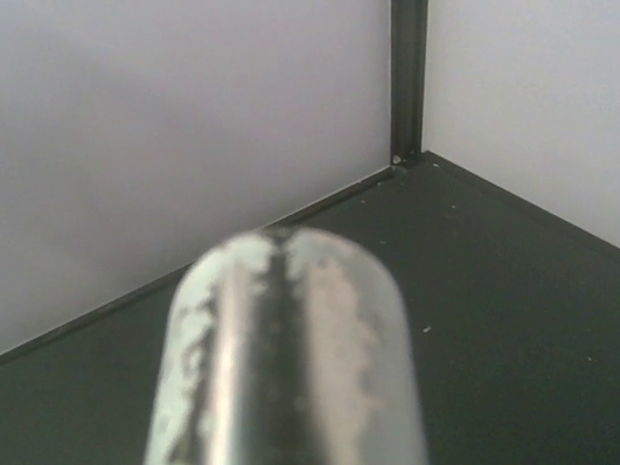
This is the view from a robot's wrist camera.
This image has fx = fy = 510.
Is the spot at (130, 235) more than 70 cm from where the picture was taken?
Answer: no
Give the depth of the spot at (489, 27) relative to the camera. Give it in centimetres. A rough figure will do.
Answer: approx. 51 cm
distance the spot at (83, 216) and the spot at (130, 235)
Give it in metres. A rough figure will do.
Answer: approx. 0.05 m
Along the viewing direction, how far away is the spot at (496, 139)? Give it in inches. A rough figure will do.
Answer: approx. 22 in
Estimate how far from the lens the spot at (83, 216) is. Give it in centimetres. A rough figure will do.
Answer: approx. 49 cm
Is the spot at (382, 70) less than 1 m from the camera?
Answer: yes
